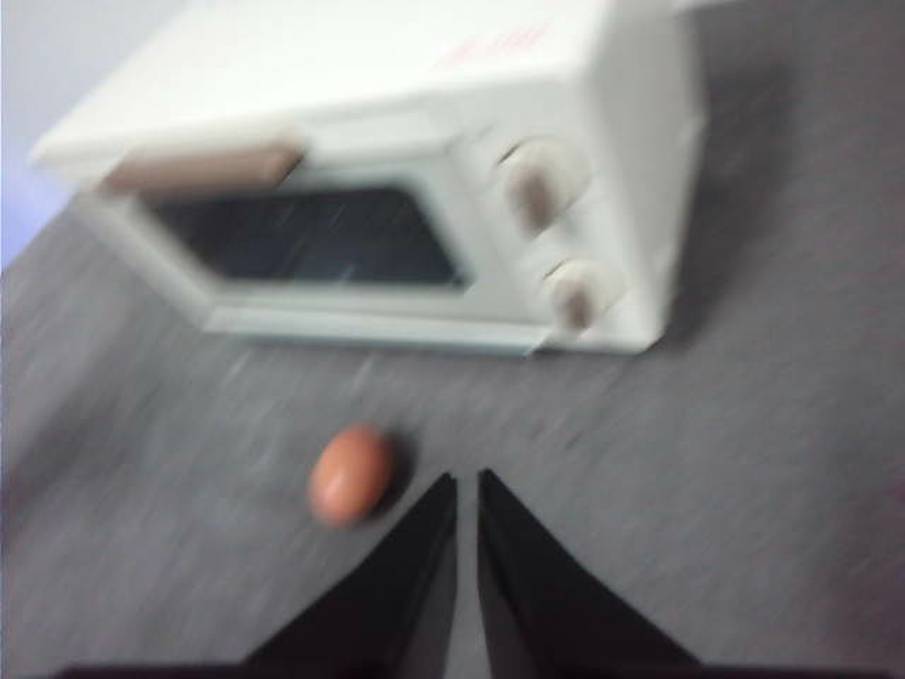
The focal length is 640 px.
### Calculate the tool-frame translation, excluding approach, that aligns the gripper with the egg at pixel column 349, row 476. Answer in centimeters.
Left: 6.5 centimeters, down: 13.2 centimeters

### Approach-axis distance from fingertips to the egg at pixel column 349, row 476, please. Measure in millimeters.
Around 204 millimeters

